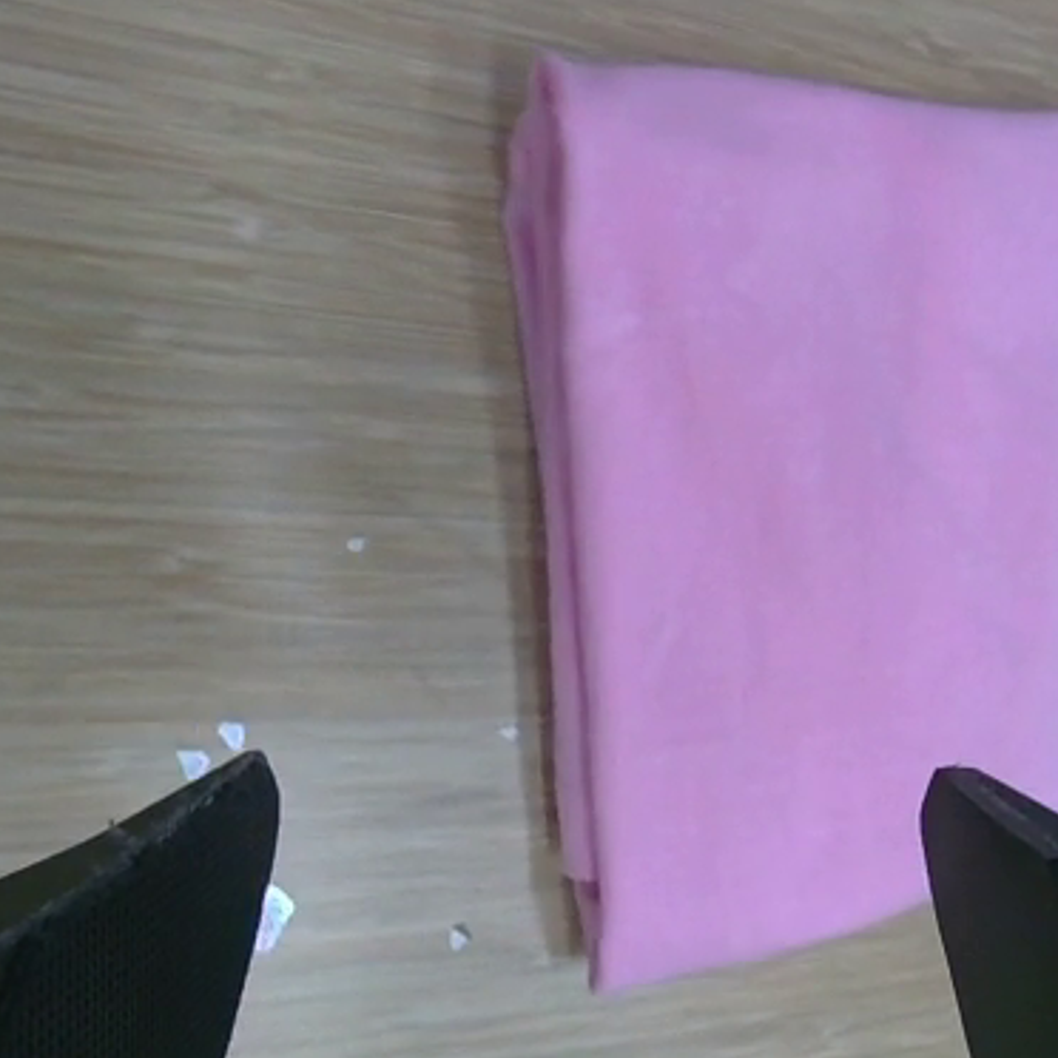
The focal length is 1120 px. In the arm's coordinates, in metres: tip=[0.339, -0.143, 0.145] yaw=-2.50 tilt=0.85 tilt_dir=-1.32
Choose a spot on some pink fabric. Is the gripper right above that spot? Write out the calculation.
Pink fabric: at (911, 388)
Going straight down, the gripper lands at: (400, 672)
Error right in the picture ≈ 0.121 m
Error up in the picture ≈ 0.069 m
Picture right, in the arm's axes = (cos(yaw), sin(yaw)) = (cos(-2.50), sin(-2.50)) = (-0.801, -0.598)
Picture up, in the arm's axes = (-sin(yaw), cos(yaw)) = (0.598, -0.801)
Move = error right · picture right + error up · picture up = 0.121 · (-0.801, -0.598) + 0.069 · (0.598, -0.801) = (-0.056, -0.128) m
Goal = tip + move = (0.339, -0.143) + (-0.056, -0.128) = (0.283, -0.271) m
Length of the move = √((-0.056)² + (-0.128)²) = 0.140 m
Lined up (within 0.02 m)? 0.140 ≥ 0.02, so no
